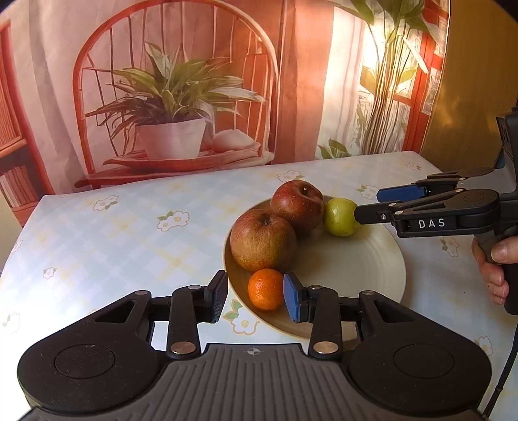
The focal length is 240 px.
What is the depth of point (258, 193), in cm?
35.7
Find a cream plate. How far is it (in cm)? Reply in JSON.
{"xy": [364, 260], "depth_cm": 25.4}
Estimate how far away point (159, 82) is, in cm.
36.3
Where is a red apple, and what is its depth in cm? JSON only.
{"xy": [263, 240], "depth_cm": 21.0}
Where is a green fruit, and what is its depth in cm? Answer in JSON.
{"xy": [340, 222], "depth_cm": 25.8}
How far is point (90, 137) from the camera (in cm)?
39.3
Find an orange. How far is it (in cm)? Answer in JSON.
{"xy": [265, 284], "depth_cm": 19.2}
